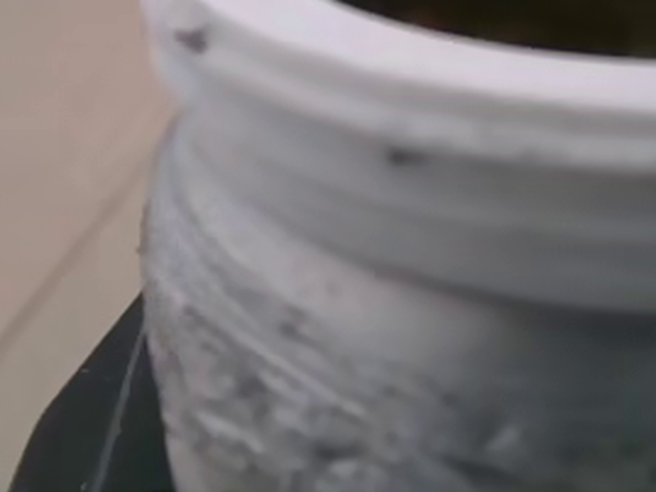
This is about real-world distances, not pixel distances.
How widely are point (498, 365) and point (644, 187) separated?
0.043 feet

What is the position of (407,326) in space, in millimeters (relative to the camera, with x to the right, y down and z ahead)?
(4, 4, 54)

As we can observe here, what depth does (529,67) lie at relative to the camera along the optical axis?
0.05 meters

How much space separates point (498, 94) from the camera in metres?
0.05

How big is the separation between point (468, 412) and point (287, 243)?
14 millimetres

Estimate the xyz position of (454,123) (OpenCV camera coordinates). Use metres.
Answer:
(0.006, -0.006, 0.047)

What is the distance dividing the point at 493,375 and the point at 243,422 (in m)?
0.02

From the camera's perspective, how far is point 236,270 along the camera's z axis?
0.193ft

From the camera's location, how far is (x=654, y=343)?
0.166 feet

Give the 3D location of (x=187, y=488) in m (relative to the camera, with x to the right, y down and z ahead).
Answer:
(-0.009, 0.015, 0.064)

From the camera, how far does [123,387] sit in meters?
0.07

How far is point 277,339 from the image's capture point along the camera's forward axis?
5.8 cm

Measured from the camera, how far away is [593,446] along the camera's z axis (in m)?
0.05

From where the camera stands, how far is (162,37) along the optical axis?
0.183ft

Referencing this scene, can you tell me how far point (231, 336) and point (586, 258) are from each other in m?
0.02

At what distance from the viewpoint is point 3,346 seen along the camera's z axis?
388 millimetres
